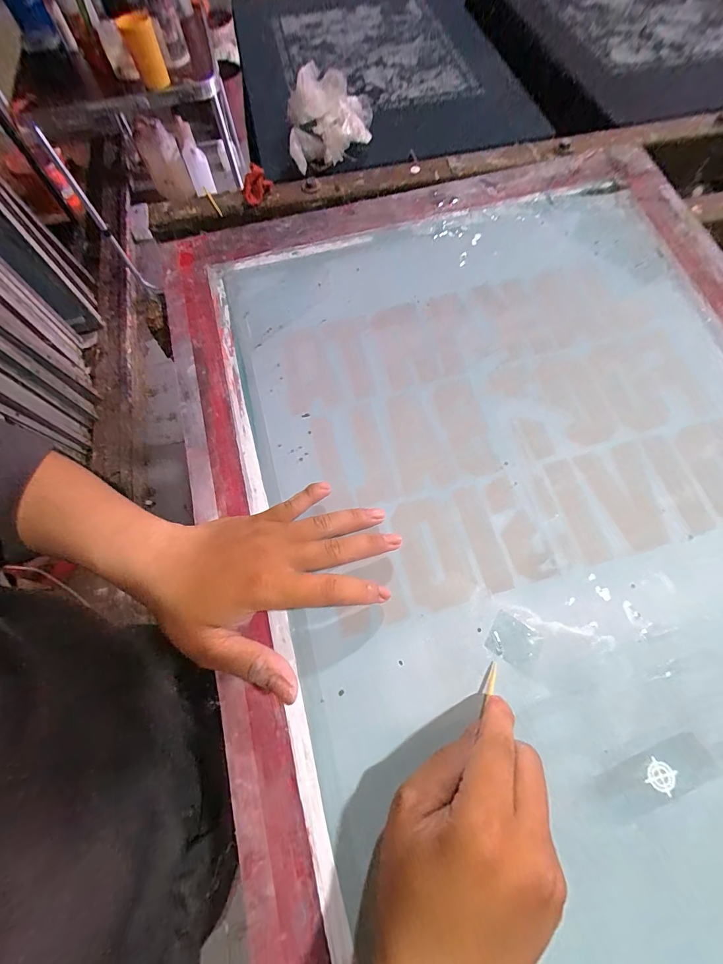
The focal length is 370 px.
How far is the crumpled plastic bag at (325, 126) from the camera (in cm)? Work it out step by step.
Endpoints: (307, 62), (307, 174)
Physical size ≈ 13.6 cm
Size in the image = 174 - 62 = 112 px
Distance from the camera = focal length * physical size / size in the image = 370 * 13.6 / 112 = 44.9 cm
